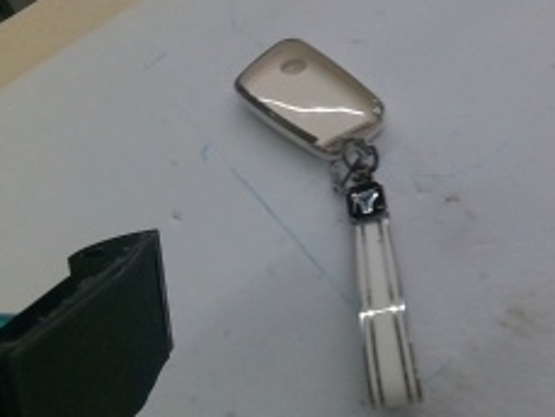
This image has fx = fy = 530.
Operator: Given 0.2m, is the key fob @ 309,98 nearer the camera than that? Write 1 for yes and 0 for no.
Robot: 0
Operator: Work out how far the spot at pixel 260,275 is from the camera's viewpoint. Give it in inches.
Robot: roughly 8.7in
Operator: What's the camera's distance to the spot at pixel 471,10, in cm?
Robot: roughly 25.5cm
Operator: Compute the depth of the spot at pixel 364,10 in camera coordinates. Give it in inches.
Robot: roughly 10.7in
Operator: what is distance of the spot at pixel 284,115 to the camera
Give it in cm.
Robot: roughly 23.8cm
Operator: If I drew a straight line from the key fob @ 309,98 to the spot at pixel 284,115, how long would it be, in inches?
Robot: roughly 0.5in
